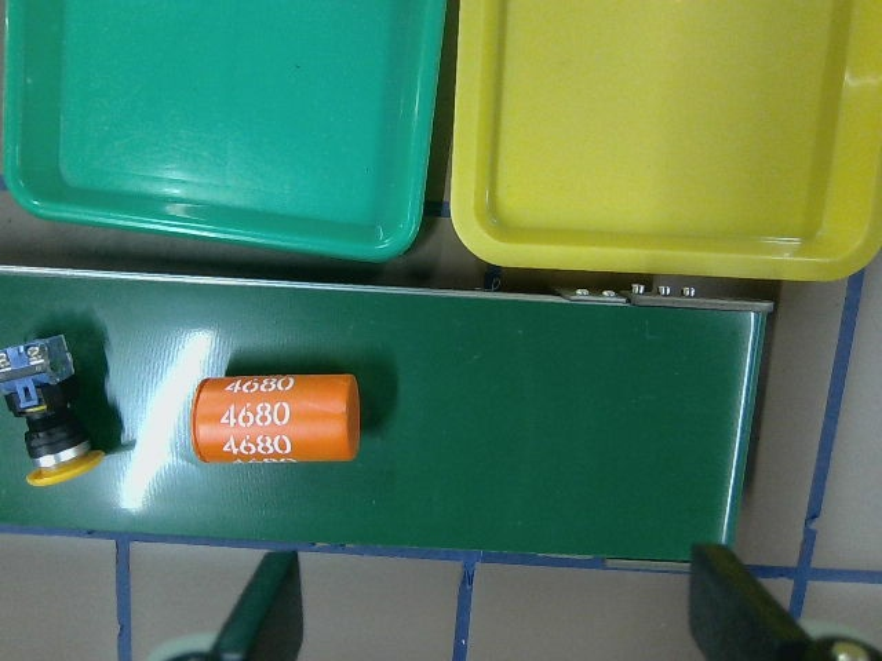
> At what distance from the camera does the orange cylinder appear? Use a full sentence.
The orange cylinder appears at a camera distance of 33.0 cm.
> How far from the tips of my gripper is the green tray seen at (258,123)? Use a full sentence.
The straight-line distance between the gripper tips and the green tray seen at (258,123) is 32.9 cm.
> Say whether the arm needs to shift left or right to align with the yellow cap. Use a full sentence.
The side of the gripper that the yellow cap is on is the left.
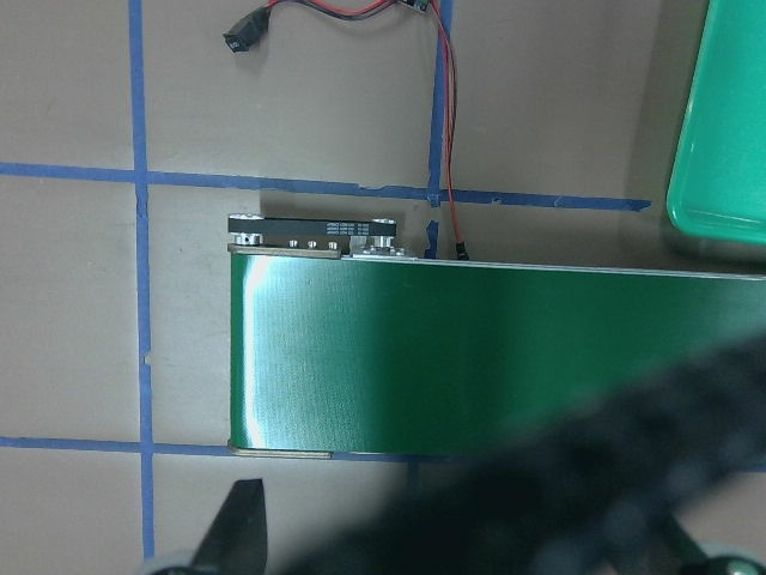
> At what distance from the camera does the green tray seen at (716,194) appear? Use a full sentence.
The green tray seen at (716,194) appears at a camera distance of 47.2 cm.
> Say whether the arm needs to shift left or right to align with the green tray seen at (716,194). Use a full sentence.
The side of the gripper that the green tray seen at (716,194) is on is the right.
